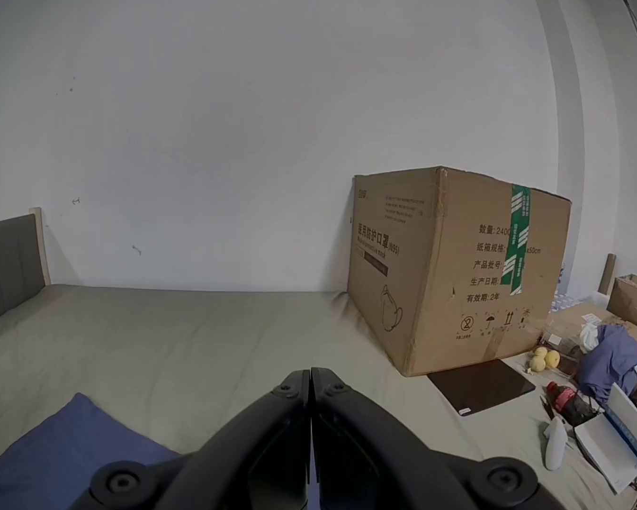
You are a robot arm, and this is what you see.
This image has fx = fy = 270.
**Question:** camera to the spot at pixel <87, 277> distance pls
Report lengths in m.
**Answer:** I'd estimate 0.949 m.

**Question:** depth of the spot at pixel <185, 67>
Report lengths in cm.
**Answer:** The camera is 83.2 cm from the spot at pixel <185, 67>.

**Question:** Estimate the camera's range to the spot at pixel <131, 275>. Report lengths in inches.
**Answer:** Estimated at 39.1 in.

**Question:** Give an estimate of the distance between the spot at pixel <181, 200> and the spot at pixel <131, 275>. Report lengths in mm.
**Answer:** Best guess: 409 mm.

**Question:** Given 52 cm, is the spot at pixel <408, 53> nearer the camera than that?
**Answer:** nope

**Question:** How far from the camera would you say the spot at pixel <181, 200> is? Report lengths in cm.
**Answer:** Maybe 96.8 cm.

